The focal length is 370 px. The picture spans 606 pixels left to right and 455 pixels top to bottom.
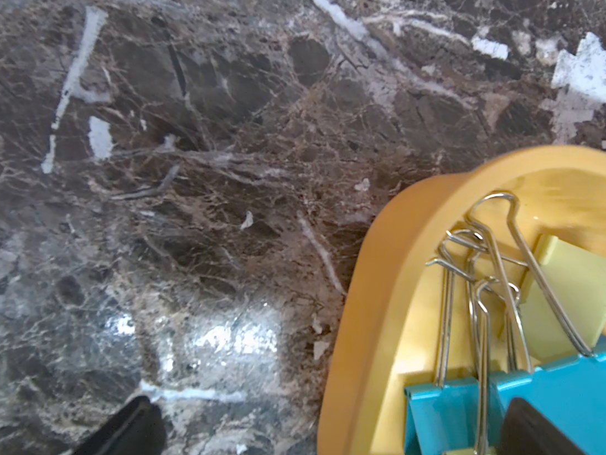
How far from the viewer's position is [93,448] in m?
0.08

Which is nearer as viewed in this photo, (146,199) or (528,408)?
(528,408)

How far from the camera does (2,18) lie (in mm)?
125

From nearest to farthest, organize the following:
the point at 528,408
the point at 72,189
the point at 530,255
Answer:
the point at 528,408 < the point at 72,189 < the point at 530,255

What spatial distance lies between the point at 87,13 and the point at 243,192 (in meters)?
0.08

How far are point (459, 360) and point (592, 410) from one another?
51 mm

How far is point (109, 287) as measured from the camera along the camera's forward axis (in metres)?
0.14

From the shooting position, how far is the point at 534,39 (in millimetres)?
152

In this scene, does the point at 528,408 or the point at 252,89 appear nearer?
the point at 528,408

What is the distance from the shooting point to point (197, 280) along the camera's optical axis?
5.83 inches

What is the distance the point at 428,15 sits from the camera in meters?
0.14

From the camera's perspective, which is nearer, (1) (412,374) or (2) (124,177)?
(2) (124,177)

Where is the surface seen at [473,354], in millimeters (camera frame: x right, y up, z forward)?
(78, -54, 167)

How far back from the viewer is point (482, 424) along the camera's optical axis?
149 millimetres

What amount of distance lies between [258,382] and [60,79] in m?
0.13

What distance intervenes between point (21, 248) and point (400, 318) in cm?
13.0

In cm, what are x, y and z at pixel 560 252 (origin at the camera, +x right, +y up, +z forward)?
(11.2, -1.0, 15.4)

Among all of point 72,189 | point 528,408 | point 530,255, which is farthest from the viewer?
point 530,255

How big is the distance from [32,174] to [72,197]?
0.01 metres

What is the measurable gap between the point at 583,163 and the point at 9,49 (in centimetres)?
17.7

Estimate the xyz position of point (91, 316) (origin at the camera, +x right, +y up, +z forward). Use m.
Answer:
(-0.077, -0.030, 0.145)

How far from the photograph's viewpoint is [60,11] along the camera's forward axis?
0.13 m

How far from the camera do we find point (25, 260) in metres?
0.14
